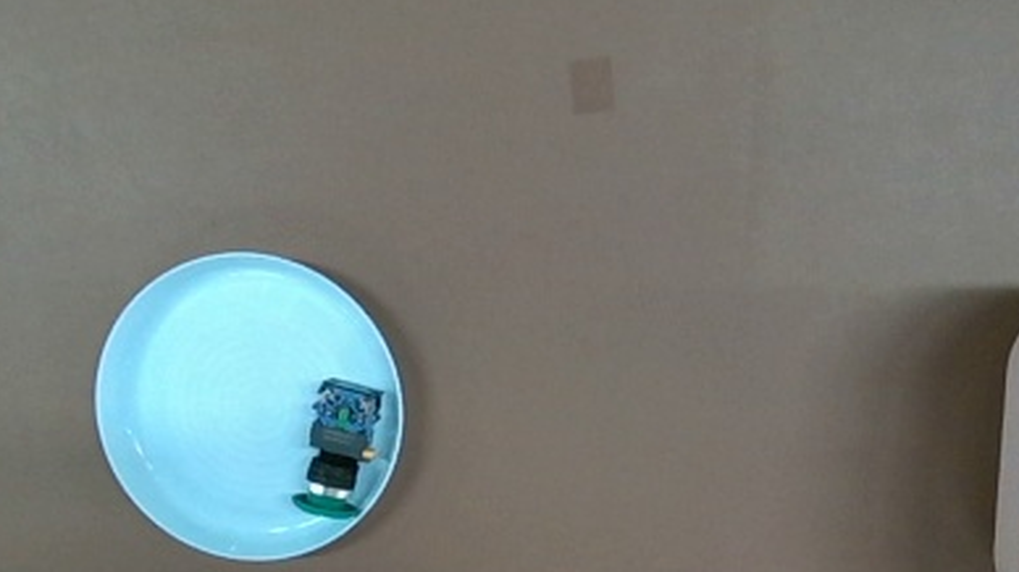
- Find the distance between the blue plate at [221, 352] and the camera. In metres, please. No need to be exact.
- That's 0.61 m.
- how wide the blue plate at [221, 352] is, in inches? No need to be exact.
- I'd say 7 in.
